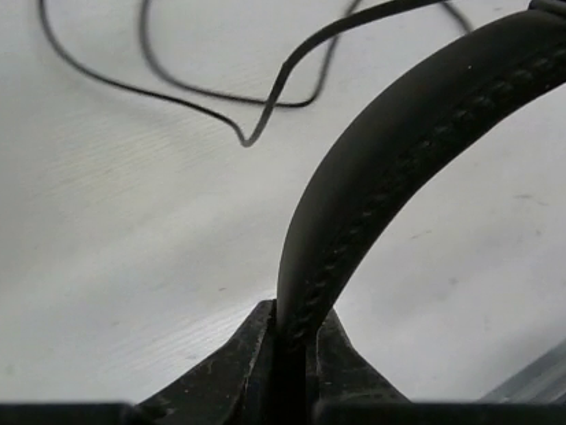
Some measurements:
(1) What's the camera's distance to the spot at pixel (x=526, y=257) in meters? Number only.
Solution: 0.465
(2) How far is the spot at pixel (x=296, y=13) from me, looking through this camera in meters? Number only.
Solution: 0.404
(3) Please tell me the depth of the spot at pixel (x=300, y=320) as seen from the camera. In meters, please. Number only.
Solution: 0.106
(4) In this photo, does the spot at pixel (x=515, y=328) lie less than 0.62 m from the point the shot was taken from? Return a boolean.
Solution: True
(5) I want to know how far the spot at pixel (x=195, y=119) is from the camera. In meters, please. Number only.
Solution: 0.378
